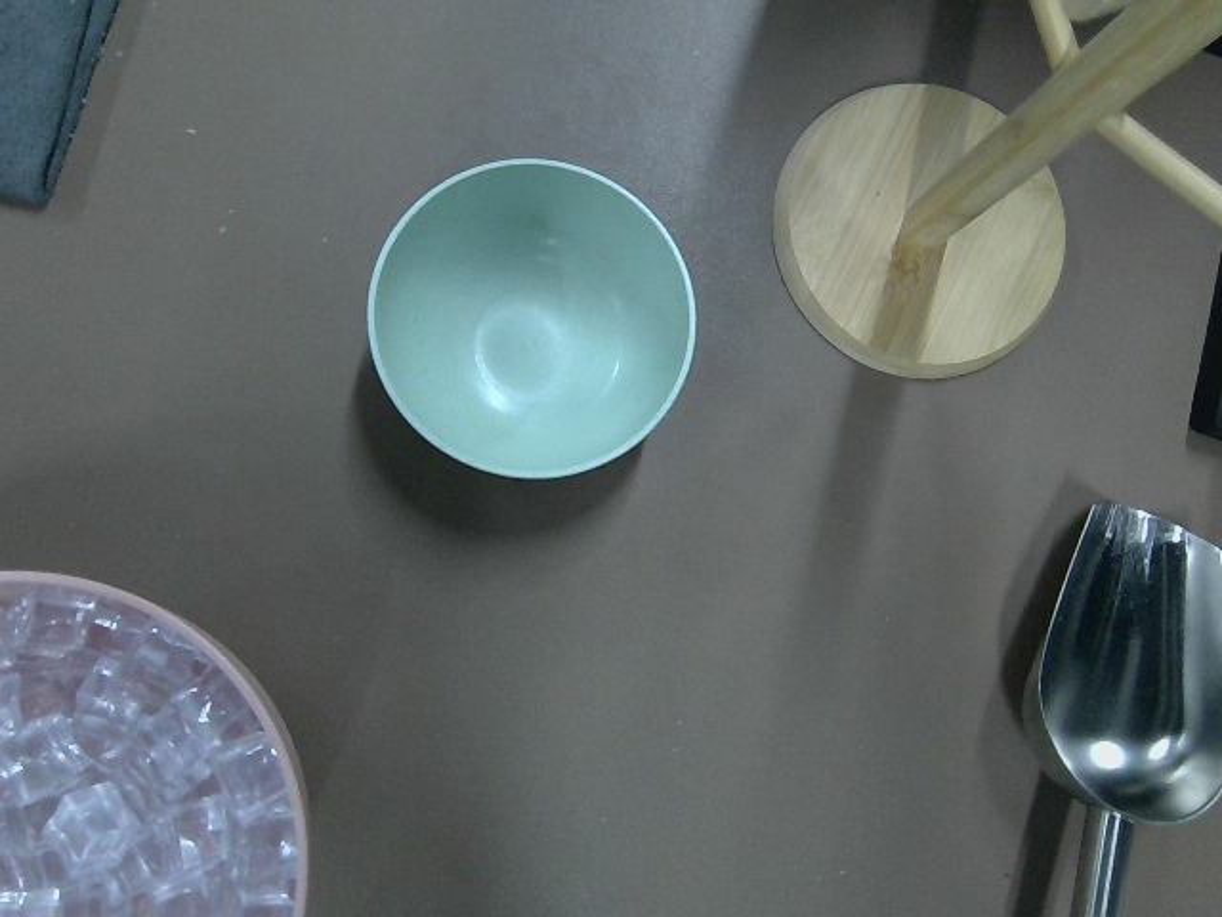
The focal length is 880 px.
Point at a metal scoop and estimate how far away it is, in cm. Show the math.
Location: (1121, 702)
Opposite edges: (1122, 507), (1122, 868)
Size in pixels = 868 - 507 = 361 px
Actual size: about 16.3 cm
Distance from the camera = focal length * actual size / size in pixels = 880 * 16.3 / 361 = 39.7 cm
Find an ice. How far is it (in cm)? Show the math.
Location: (90, 830)
Opposite edges: (64, 795), (121, 857)
Size in pixels = sqrt((121 - 64)^2 + (857 - 795)^2) = 84 px
Actual size: about 3.1 cm
Distance from the camera = focal length * actual size / size in pixels = 880 * 3.1 / 84 = 32.5 cm
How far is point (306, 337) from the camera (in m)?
0.406
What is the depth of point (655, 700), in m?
0.403
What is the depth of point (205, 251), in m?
0.406
